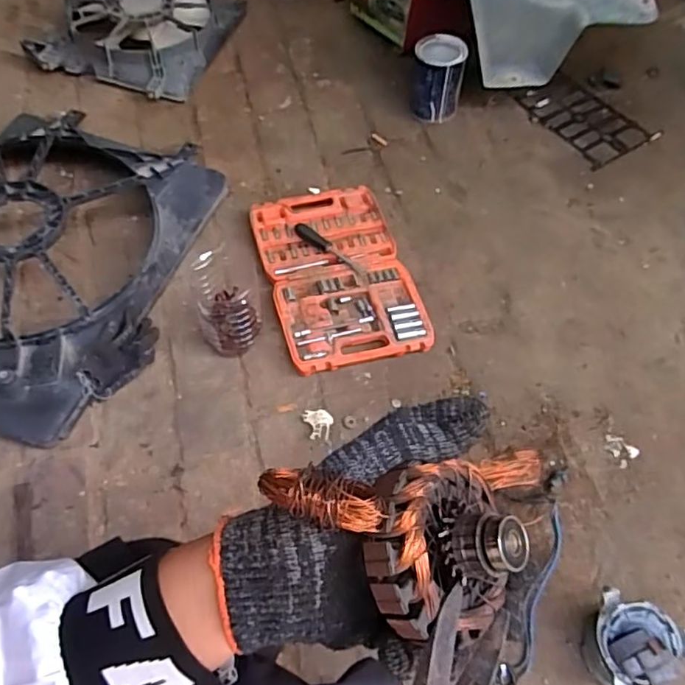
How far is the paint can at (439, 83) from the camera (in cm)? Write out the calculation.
Edges: (440, 33), (436, 123)
Real size ~ 19.1 cm
Size in pixels = sqrt((440 - 436)**2 + (123 - 33)**2) = 90 px
Focal length ~ 590 px
Depth = focal length * real size / size in pixels = 590 * 19.1 / 90 = 125.2 cm
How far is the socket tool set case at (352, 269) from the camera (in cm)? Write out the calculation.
Edges: (315, 192), (367, 362)
Real size ~ 32.3 cm
Size in pixels = sqrt((367 - 315)**2 + (362 - 192)**2) = 178 px
Depth = focal length * real size / size in pixels = 590 * 32.3 / 178 = 107.1 cm
